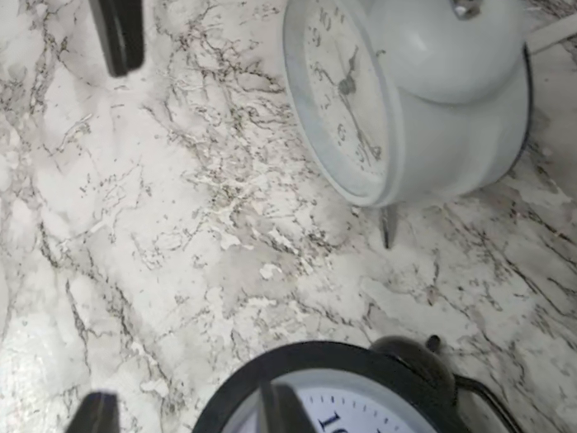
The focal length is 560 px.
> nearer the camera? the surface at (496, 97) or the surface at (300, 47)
the surface at (496, 97)
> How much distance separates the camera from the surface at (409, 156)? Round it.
23 cm
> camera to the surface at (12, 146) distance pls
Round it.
34 cm
